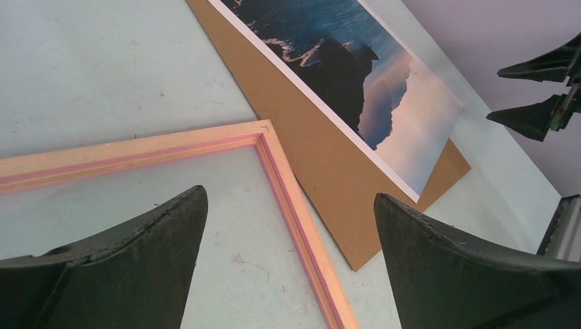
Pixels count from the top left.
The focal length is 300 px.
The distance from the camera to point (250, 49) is 0.39 metres.
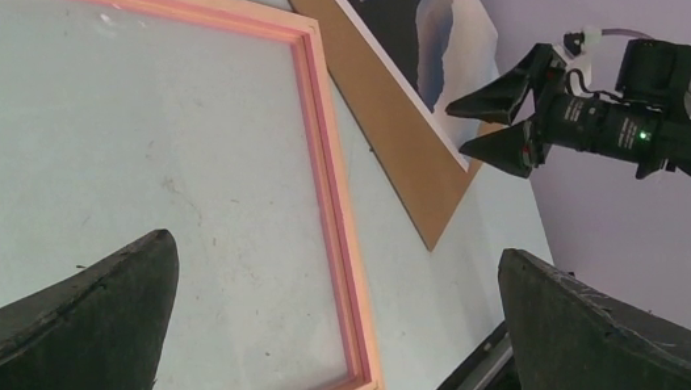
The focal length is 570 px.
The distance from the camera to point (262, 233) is 0.44 metres.
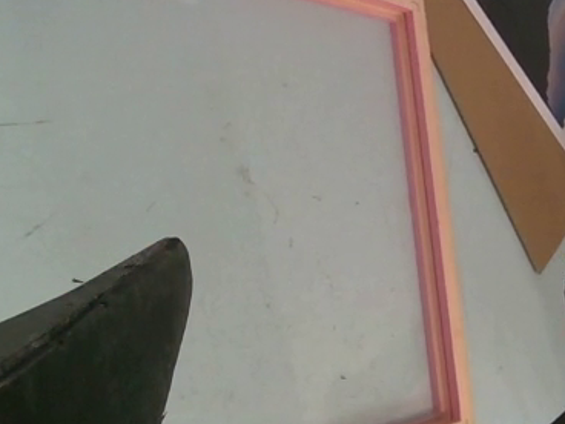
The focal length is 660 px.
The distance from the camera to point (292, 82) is 0.44 metres.
